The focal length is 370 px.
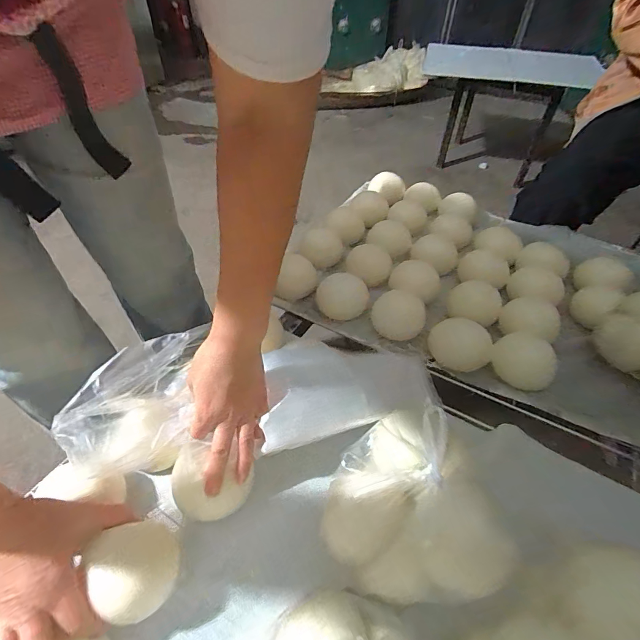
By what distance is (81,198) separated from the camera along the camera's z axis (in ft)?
1.530

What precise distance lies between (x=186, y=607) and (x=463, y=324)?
0.518 meters

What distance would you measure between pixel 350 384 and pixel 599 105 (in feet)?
3.733

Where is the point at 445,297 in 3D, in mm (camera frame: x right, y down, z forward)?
(219, -39, 647)

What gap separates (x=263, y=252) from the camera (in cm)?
33.1

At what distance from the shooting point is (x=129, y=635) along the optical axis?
1.180 feet

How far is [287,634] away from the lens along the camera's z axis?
311 millimetres

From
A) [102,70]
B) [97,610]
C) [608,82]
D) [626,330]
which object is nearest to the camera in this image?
[97,610]

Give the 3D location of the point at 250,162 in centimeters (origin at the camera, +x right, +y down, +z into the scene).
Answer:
(-5.7, -13.0, 30.5)

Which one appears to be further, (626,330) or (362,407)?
(626,330)

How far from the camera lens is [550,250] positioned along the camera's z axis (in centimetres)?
76.2

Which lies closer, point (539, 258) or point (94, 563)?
point (94, 563)

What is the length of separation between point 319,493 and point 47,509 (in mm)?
250

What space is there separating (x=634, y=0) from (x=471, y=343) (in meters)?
0.924

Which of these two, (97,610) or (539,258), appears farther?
(539,258)

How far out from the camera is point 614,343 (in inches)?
27.50

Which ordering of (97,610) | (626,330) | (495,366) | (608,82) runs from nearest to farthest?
(97,610) → (495,366) → (626,330) → (608,82)

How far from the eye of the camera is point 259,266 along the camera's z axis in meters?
0.335

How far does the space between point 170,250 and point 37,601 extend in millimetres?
411

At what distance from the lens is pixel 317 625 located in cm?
30.3

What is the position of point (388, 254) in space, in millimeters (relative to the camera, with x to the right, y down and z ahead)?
(133, -127, 717)

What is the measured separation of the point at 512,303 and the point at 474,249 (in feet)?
0.746

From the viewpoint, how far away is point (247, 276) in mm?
338
